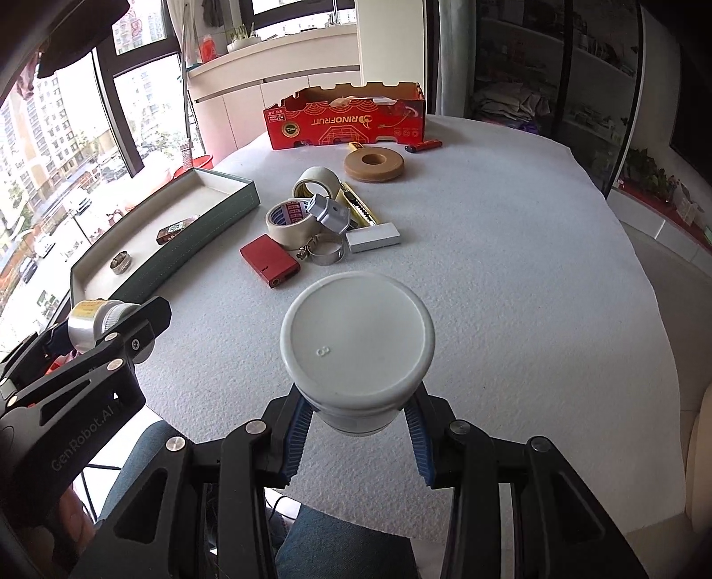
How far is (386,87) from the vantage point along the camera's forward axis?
20.05 inches

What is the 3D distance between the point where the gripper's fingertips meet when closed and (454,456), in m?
0.067

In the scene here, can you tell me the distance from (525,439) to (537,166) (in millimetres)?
465

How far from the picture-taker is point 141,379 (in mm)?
184

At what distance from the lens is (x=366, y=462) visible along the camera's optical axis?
0.146 metres

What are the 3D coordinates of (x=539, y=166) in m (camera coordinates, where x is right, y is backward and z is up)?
(0.330, -0.377, 0.253)

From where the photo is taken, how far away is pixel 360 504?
0.423 ft

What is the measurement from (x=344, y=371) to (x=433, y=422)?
0.127 ft

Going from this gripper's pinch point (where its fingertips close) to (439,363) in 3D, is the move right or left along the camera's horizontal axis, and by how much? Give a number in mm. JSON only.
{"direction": "right", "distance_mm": 55}

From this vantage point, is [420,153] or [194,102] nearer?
[420,153]

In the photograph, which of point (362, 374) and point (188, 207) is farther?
point (188, 207)

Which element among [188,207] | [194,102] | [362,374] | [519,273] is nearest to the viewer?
[362,374]

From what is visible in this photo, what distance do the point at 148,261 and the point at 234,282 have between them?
0.356ft

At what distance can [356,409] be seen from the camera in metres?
0.060

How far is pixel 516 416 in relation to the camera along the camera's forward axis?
154mm

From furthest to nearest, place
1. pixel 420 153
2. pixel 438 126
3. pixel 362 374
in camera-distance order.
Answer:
pixel 438 126
pixel 420 153
pixel 362 374

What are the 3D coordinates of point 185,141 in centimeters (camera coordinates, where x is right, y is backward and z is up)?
(-103.9, -118.5, 97.4)

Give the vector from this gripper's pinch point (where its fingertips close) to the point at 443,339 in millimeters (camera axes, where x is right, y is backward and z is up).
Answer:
(62, -67, 11)

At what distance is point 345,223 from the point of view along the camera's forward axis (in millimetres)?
253

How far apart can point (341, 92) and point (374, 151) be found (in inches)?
13.93

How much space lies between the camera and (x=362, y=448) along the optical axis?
0.152m

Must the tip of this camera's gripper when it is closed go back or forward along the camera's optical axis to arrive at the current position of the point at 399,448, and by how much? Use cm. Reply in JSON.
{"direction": "forward", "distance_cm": 2.1}

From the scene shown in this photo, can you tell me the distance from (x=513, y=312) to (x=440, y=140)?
39.2 cm

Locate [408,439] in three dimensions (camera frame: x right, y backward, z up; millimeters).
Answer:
(30, -154, -84)

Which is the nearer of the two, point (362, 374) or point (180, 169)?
point (362, 374)

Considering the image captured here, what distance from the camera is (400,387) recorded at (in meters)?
0.061

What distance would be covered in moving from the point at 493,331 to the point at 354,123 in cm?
41.2
